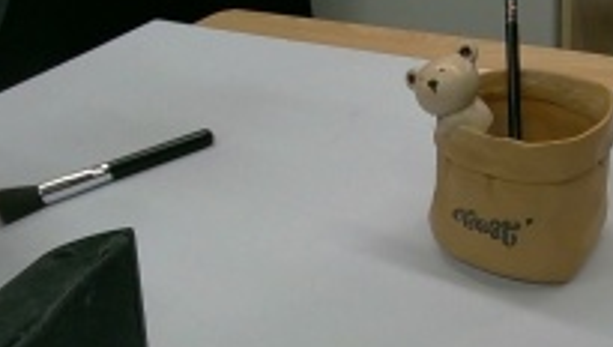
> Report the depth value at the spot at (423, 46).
59.9 cm.
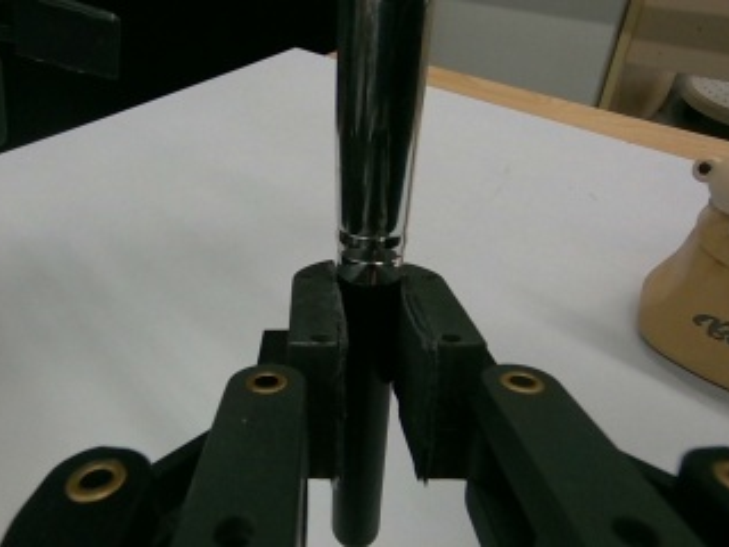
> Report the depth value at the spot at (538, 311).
27.1 cm.
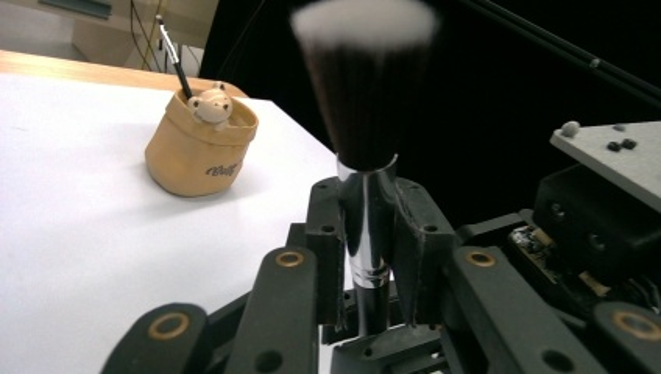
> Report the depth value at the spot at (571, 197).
12.8 cm.
